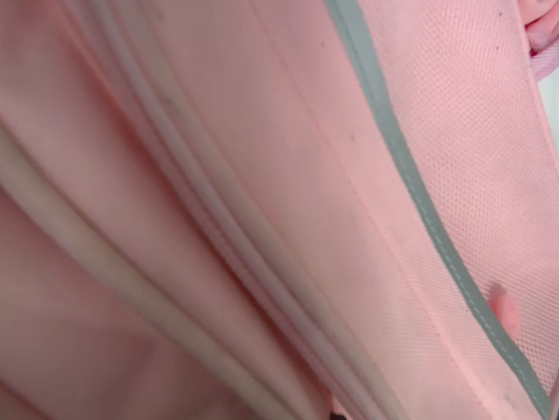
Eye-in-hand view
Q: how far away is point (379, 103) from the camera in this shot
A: 9.1cm.
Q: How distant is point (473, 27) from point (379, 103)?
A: 4.7cm.
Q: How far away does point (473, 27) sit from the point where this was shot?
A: 10.7cm.
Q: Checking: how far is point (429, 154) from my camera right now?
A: 10.4cm.
